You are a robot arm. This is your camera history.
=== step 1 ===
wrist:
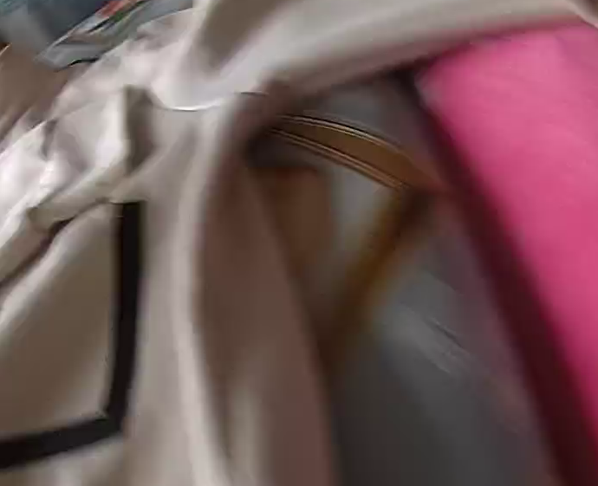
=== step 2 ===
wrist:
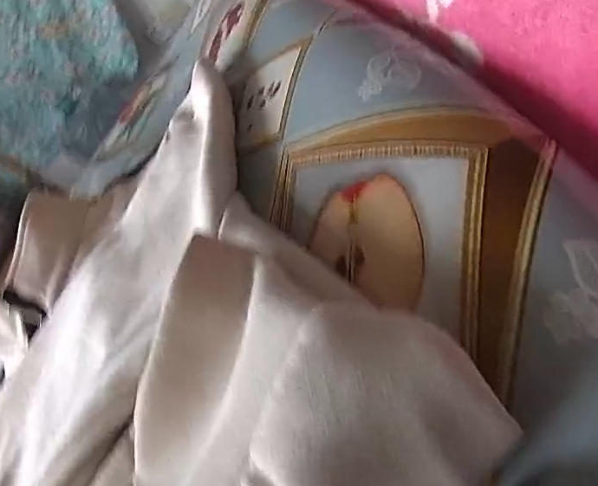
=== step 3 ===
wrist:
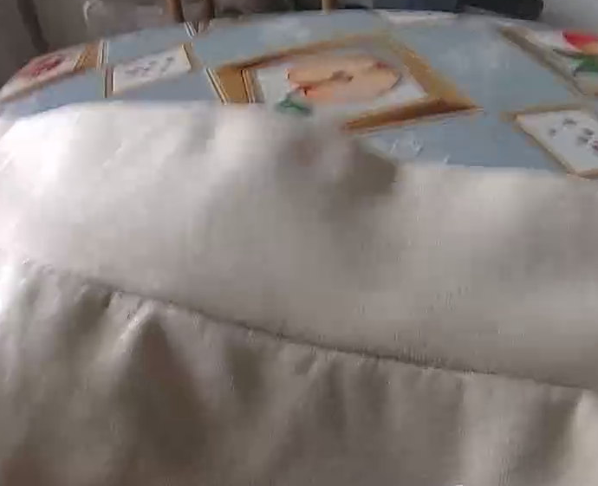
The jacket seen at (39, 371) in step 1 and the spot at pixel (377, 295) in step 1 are 6in apart.
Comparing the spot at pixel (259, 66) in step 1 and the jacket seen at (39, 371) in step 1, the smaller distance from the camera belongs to the jacket seen at (39, 371) in step 1.
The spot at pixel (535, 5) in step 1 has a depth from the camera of 9in.
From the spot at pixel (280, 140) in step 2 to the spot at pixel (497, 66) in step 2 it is 4in.
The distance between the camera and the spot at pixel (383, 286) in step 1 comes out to 7in.
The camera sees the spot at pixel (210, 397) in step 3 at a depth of 5in.
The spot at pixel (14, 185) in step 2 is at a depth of 73in.
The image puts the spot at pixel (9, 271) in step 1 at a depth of 11in.
